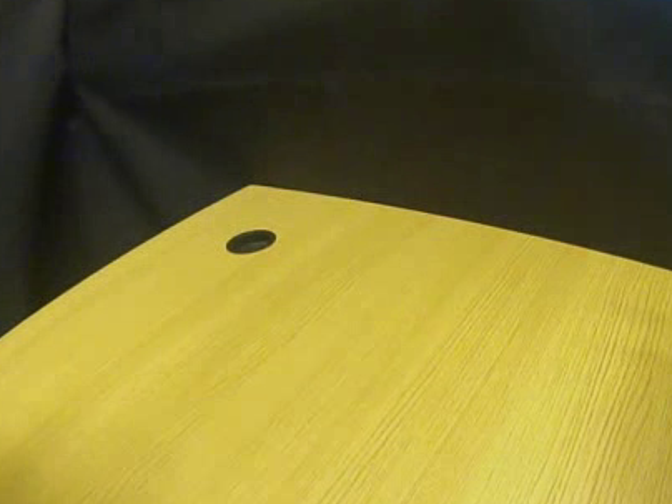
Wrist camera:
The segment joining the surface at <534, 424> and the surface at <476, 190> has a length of 0.305 meters.
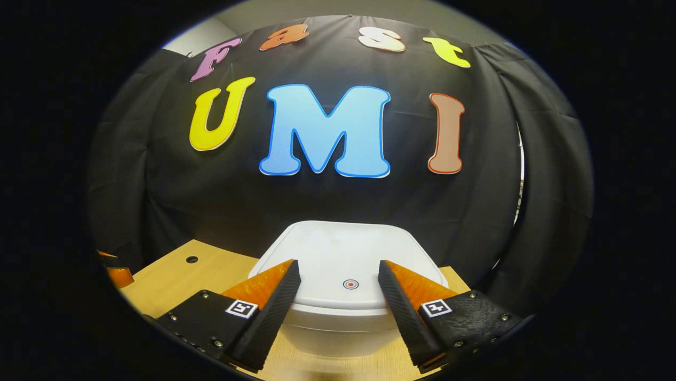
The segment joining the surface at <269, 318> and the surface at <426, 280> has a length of 0.110 meters.
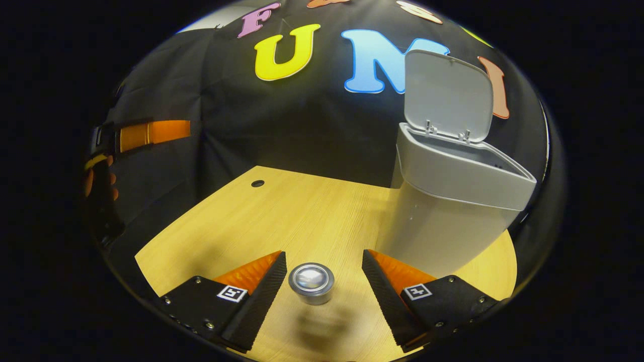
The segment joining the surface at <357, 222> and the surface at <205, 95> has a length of 0.852 meters.
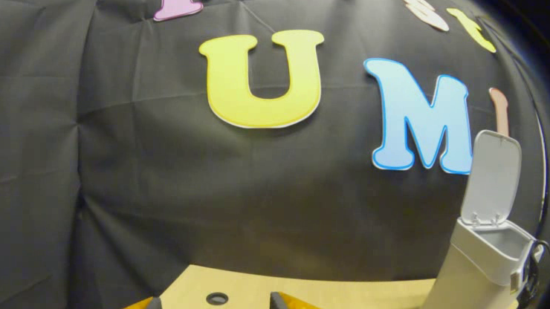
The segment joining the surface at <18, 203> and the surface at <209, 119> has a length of 0.623 meters.
